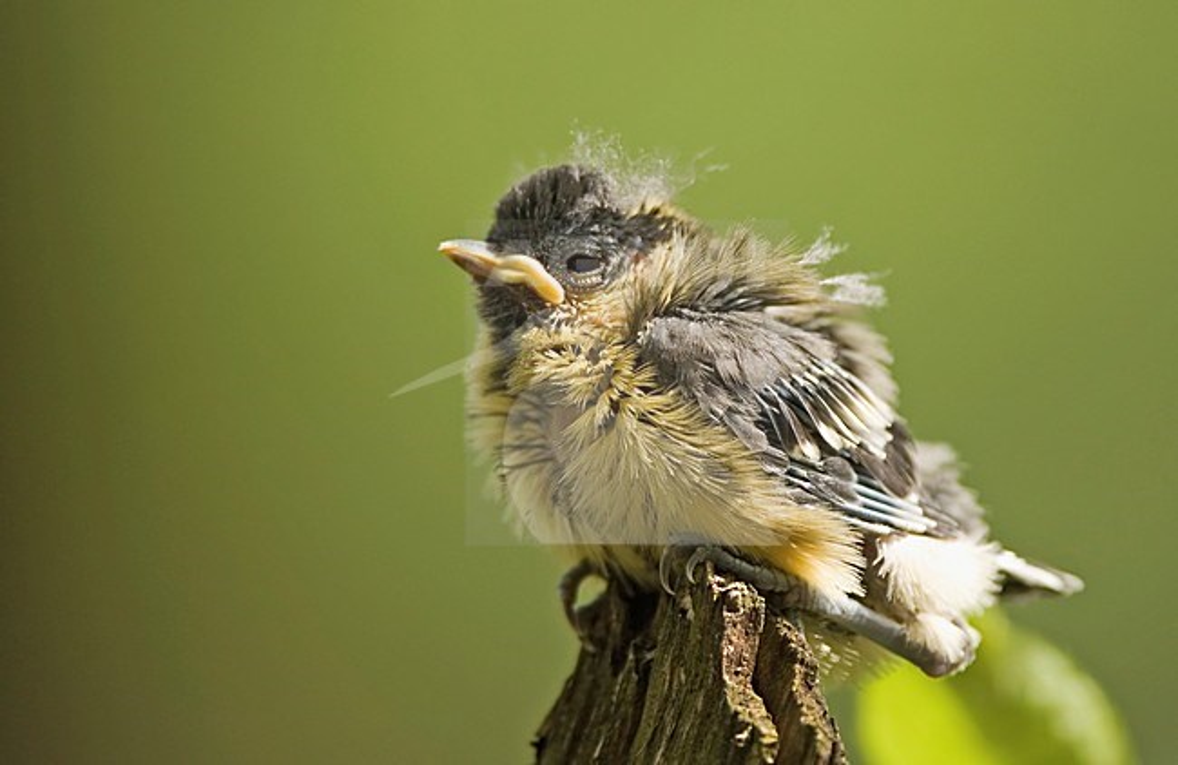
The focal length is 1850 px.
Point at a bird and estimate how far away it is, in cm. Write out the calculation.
Location: (716, 417)
Edges: (444, 243), (977, 613)
Size in pixels = sqrt((977 - 444)^2 + (613 - 243)^2) = 649 px
Actual size: about 6.5 cm
Distance = focal length * actual size / size in pixels = 1850 * 6.5 / 649 = 18.5 cm
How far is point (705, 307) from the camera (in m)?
0.19
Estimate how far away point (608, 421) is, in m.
0.18
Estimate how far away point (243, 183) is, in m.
0.25
